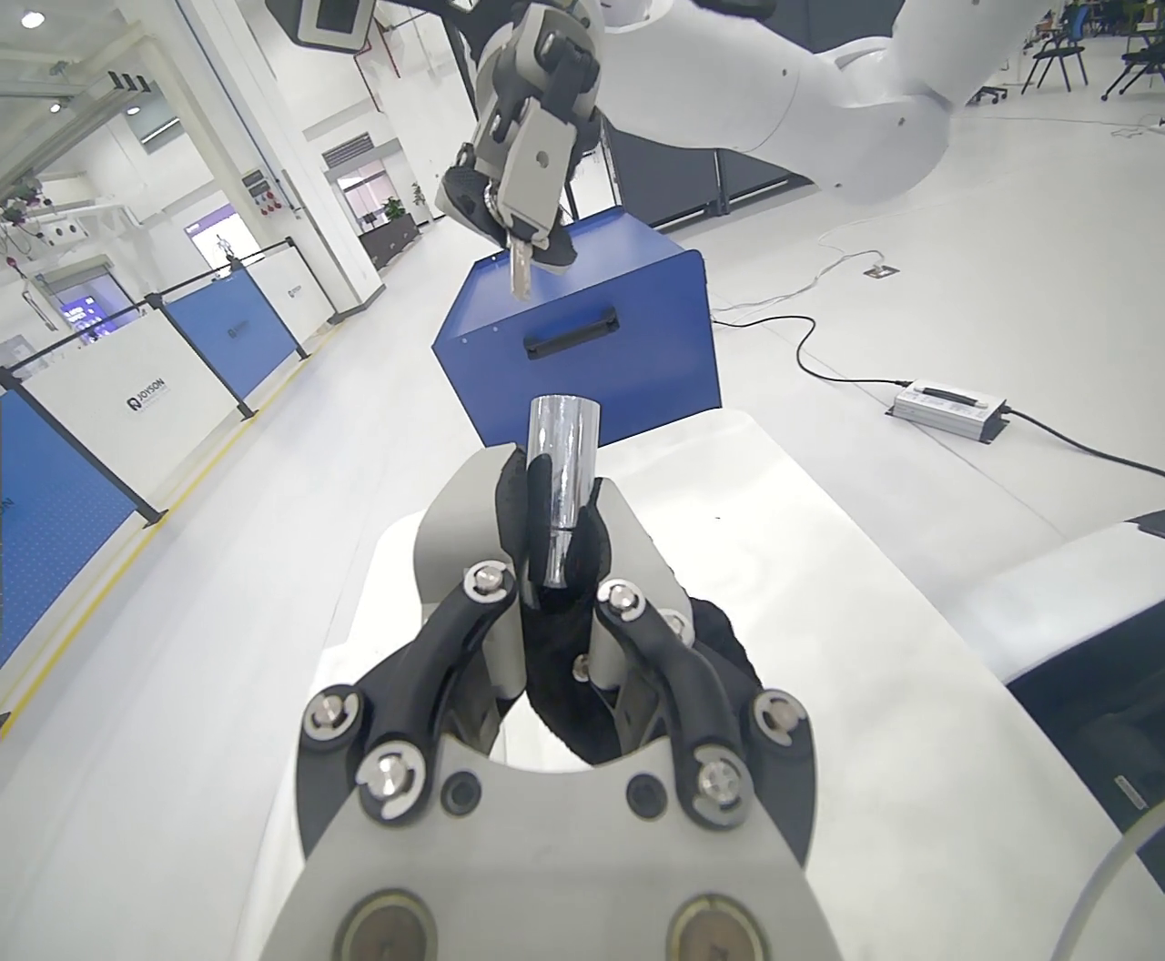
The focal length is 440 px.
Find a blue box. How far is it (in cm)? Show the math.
Pixel: (637, 363)
Opposite edges: (448, 379), (706, 294)
Size in pixels = √((706 − 448)² + (379 − 294)²) = 272 px
Real size ≈ 40.5 cm
Distance from the camera = focal length × real size / size in pixels = 440 × 40.5 / 272 = 65.5 cm
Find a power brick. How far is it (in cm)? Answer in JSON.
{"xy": [951, 409], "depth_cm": 120.8}
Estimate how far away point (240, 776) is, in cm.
113.9
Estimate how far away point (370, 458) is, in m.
2.391
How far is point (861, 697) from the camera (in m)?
0.318
